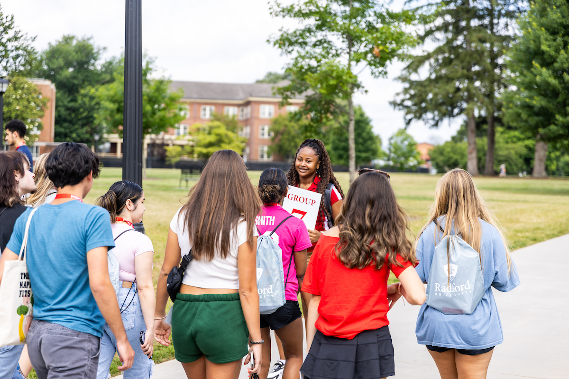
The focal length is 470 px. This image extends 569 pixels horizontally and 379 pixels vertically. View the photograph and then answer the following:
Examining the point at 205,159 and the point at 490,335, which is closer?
the point at 490,335

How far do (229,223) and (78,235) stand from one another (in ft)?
2.39

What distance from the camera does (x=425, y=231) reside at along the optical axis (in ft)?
9.77

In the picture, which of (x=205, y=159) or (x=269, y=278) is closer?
(x=269, y=278)

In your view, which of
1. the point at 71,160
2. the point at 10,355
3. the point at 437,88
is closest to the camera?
the point at 71,160

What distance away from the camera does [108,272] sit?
7.37ft

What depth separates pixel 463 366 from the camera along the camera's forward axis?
2.87 m

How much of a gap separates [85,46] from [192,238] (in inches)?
2933

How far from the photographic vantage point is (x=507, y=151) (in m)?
65.9

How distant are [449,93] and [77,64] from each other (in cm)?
5227

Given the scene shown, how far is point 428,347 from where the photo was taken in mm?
2965

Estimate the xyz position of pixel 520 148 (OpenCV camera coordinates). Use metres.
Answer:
(33.10, -5.69, 66.19)

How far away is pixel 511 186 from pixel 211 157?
112 feet

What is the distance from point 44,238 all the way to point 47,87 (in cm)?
4597

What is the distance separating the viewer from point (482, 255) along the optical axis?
283 centimetres

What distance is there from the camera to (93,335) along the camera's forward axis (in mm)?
2303

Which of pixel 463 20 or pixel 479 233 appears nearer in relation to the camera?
pixel 479 233

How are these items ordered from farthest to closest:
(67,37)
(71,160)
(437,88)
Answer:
(67,37) > (437,88) > (71,160)

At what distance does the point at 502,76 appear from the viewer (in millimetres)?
41250

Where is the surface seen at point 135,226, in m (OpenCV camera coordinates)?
(-1.43, 0.35, 4.53)

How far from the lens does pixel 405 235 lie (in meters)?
2.40

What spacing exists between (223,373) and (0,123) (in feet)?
46.1

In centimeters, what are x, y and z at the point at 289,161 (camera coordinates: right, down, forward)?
(68, -424, 7094)
